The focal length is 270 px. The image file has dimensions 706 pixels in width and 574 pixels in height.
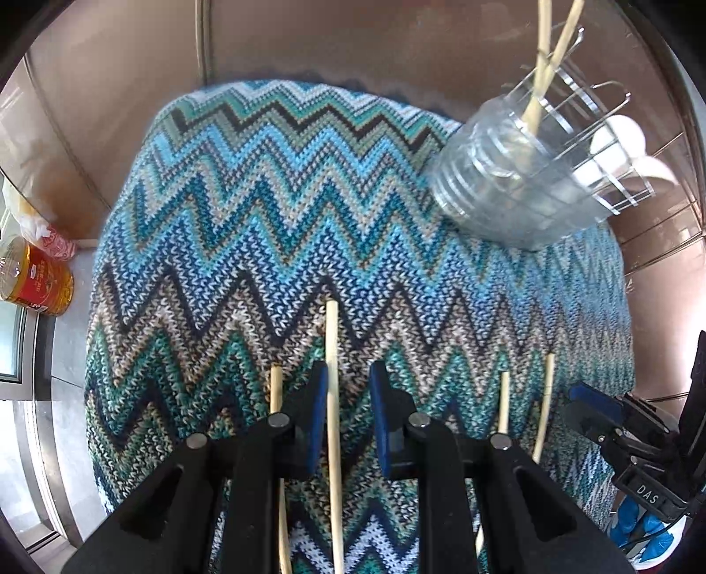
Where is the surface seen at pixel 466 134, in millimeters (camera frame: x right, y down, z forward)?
(76, -106, 141)

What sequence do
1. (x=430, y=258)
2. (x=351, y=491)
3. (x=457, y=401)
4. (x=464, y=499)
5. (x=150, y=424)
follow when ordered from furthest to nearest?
(x=430, y=258)
(x=457, y=401)
(x=351, y=491)
(x=150, y=424)
(x=464, y=499)

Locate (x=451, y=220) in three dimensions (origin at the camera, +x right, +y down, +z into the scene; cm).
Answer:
(7.8, -5.9, 19.3)

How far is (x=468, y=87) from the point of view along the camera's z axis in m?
0.182

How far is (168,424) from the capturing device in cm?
11.1

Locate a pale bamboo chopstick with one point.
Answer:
[332,375]

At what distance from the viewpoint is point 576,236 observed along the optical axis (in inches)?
9.80

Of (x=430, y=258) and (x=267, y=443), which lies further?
(x=430, y=258)

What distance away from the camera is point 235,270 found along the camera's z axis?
14.4cm

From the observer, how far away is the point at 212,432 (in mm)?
118

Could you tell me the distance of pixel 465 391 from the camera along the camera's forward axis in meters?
0.162

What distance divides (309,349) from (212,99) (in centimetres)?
23.1

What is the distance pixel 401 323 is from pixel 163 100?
31.3 centimetres

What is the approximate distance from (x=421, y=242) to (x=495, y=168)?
0.243ft

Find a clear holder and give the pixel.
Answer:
(499, 194)

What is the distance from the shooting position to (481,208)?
6.33 inches

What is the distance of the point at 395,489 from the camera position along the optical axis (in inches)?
5.27

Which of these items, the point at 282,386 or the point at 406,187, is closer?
the point at 282,386

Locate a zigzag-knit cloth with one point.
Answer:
(264,230)

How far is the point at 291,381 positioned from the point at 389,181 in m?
0.155
